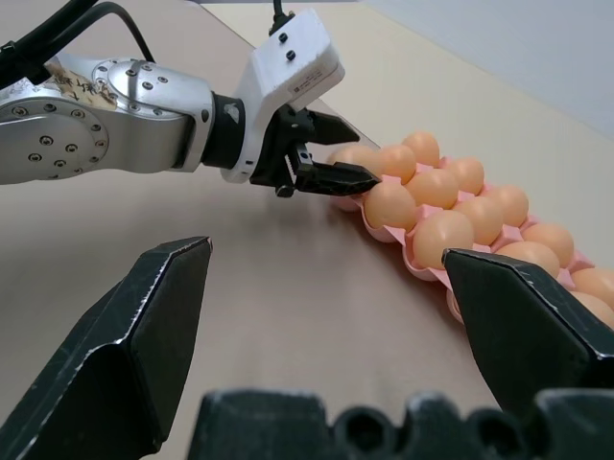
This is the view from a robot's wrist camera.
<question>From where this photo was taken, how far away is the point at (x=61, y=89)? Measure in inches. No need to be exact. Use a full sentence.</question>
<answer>The point at (x=61, y=89) has a depth from the camera of 7in.</answer>
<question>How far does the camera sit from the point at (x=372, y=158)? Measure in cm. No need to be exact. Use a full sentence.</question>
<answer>Measured from the camera, the point at (x=372, y=158) is 34cm away.</answer>
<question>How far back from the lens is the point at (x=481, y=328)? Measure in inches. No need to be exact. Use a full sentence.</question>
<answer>The range from the camera to the point at (x=481, y=328) is 3in.</answer>
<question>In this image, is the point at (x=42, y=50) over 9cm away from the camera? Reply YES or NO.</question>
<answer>YES</answer>
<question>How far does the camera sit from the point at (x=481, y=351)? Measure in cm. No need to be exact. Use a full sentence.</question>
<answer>Looking through the camera, the point at (x=481, y=351) is about 9cm away.</answer>
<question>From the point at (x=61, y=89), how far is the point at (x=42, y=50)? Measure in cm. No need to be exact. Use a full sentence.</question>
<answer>The actual distance between the point at (x=61, y=89) and the point at (x=42, y=50) is close to 2cm.</answer>
